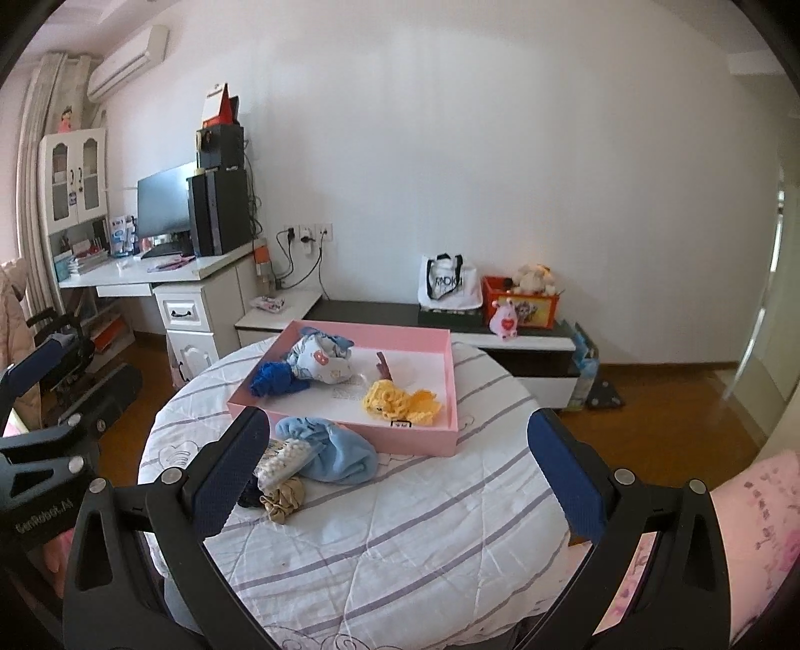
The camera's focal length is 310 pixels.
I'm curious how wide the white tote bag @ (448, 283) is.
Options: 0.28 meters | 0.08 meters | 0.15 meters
0.28 meters
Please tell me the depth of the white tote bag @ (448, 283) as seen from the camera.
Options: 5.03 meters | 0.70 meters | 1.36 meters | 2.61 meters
1.36 meters
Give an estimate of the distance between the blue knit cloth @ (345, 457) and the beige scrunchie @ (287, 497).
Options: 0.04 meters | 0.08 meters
0.08 meters
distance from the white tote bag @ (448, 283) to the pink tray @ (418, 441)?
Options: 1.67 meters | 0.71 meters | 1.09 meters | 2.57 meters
1.09 meters
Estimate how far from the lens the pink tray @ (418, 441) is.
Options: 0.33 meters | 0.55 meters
0.33 meters
